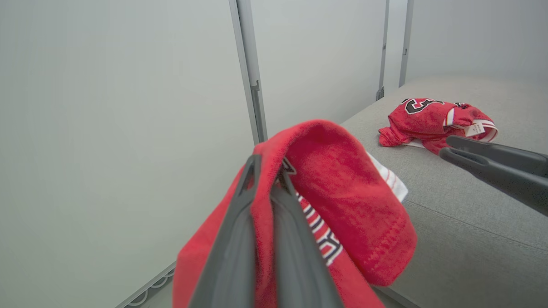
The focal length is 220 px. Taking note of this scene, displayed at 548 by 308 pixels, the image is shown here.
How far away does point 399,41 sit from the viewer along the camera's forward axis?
1.318 metres

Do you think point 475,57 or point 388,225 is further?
point 475,57

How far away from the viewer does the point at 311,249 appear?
59 millimetres

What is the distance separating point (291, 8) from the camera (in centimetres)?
74.2

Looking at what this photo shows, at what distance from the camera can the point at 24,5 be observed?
313 millimetres

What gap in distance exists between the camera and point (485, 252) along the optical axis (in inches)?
12.86

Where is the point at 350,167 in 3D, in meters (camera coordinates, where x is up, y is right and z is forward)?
(-0.006, 0.035, 0.103)

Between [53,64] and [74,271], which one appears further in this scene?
[74,271]

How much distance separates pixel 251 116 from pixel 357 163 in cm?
65.7

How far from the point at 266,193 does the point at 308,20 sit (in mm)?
916

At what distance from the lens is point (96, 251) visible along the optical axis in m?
0.491

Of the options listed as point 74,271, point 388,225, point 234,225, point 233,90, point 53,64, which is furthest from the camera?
point 233,90

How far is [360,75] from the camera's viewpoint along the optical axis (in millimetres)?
1239

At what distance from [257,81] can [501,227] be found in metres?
0.657

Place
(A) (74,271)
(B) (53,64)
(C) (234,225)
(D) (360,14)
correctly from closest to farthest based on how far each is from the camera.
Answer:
(C) (234,225) → (B) (53,64) → (A) (74,271) → (D) (360,14)

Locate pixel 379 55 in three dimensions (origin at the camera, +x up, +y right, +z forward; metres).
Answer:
(0.609, 0.648, 1.356)

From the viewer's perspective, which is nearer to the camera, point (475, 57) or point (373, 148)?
point (373, 148)

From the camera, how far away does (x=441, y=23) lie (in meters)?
1.128

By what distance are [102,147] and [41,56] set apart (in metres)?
0.190

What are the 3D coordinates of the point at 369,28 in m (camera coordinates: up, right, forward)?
(0.680, 0.518, 1.180)

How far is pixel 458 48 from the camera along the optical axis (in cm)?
113.1

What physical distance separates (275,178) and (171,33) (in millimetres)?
552

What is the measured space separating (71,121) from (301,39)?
2.422ft
